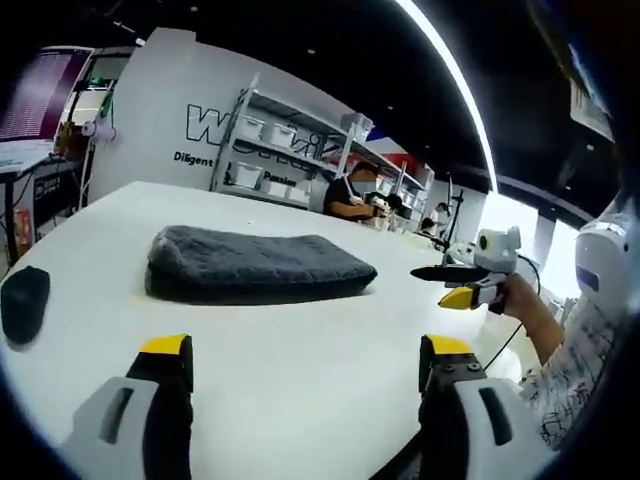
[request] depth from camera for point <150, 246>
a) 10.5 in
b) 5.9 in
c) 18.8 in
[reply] a
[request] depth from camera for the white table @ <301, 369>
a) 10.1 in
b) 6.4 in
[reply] b
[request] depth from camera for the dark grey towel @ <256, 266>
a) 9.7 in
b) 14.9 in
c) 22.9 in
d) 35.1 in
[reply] a
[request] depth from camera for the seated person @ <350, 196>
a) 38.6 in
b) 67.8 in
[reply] b
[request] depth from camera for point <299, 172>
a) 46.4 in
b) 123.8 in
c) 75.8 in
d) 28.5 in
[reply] b
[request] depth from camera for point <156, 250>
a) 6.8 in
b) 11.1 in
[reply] a
